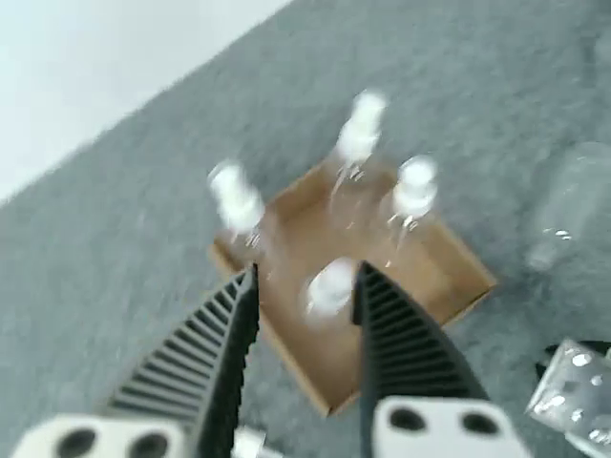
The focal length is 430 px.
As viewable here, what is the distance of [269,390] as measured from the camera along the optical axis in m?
0.371

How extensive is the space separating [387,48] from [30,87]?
0.382 meters

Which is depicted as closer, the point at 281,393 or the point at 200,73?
the point at 281,393

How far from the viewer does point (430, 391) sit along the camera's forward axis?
0.085 metres

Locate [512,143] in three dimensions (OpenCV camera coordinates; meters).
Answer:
(0.208, -0.090, 0.434)

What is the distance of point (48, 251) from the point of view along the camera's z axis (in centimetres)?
45.5

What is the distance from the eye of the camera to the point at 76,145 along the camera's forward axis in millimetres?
508

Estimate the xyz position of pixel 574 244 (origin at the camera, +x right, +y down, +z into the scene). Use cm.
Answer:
(24.2, 1.0, 38.9)

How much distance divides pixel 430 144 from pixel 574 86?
161 mm

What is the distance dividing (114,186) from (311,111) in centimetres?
23.4

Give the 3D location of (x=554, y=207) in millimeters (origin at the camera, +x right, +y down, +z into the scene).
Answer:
(232, -24, 403)

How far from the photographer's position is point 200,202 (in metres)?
0.455

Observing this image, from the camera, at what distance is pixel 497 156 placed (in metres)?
0.431

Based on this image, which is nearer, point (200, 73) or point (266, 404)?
point (266, 404)

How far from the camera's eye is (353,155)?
0.334 m

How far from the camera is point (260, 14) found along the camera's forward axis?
0.542 meters

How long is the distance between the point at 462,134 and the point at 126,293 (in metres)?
0.376

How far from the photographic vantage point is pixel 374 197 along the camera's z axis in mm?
429

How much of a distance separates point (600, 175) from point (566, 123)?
6.3 cm

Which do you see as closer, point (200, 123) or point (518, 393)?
point (518, 393)

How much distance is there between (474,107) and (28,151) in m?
0.486
